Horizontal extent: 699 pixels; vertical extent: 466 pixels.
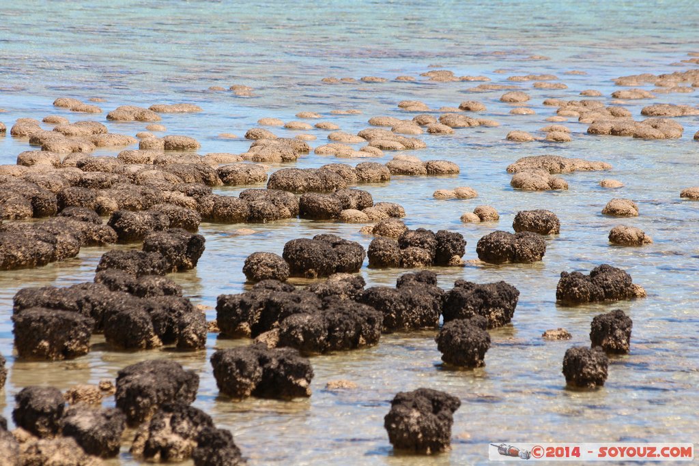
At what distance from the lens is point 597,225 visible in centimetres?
1578

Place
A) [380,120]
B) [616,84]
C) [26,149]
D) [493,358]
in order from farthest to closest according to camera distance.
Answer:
[616,84] > [380,120] > [26,149] > [493,358]

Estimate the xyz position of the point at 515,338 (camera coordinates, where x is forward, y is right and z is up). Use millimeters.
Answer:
(10203, 1628, -1034)

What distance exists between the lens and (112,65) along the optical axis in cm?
4000

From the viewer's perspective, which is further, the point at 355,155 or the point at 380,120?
the point at 380,120

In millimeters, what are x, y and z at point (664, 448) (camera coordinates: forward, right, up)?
(7629, 2317, -1587)

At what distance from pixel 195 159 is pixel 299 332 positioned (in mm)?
10150

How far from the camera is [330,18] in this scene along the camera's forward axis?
7088 cm

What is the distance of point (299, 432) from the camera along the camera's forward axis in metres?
7.66

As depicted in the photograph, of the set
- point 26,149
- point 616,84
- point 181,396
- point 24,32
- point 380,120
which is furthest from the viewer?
point 24,32

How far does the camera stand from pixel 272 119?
84.2ft

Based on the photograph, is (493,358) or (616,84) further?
(616,84)

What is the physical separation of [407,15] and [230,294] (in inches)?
2653

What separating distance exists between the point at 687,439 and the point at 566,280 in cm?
397

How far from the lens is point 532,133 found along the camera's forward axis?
25.8m

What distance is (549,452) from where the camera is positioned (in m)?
7.50

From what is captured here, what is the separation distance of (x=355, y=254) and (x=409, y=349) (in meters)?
2.90

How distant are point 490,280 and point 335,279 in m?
2.32

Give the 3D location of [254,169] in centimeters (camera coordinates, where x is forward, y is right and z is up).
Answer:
(1828, -168, 112)

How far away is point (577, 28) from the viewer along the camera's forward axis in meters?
68.9

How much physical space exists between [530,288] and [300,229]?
4.06 metres

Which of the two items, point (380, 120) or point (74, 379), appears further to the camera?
point (380, 120)

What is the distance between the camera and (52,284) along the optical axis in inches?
457
